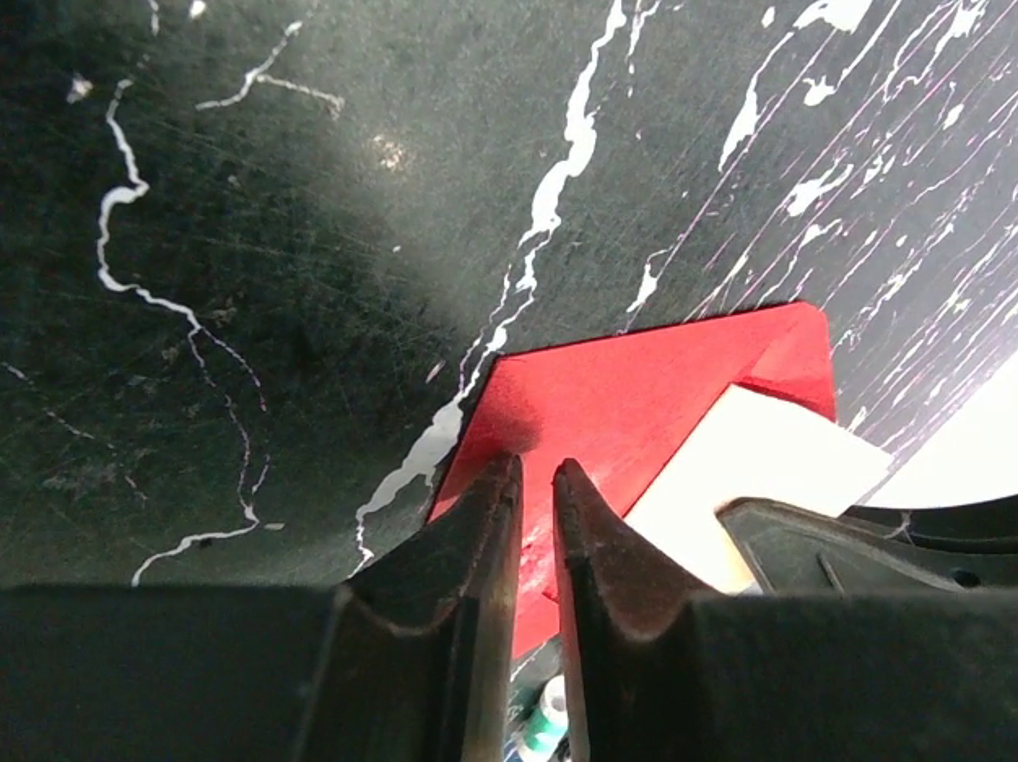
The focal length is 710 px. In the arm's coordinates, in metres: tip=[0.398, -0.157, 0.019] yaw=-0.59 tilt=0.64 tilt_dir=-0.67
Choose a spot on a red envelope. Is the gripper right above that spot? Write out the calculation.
Red envelope: at (600, 403)
Spot straight below the gripper: (524, 453)
Gap right in the picture ≈ 0.021 m
Gap up in the picture ≈ 0.002 m
Picture right, in the arm's axes = (cos(yaw), sin(yaw)) = (cos(-0.59), sin(-0.59)) = (0.831, -0.556)
Picture up, in the arm's axes = (-sin(yaw), cos(yaw)) = (0.556, 0.831)
Move = gap right · picture right + gap up · picture up = 0.021 · (0.831, -0.556) + 0.002 · (0.556, 0.831) = (0.019, -0.010) m
New position = tip + move = (0.398, -0.157) + (0.019, -0.010) = (0.417, -0.167) m
Length of the move = √(0.019² + (-0.010)²) = 0.021 m
Lined up (within 0.02 m)? 0.021 ≥ 0.02, so no
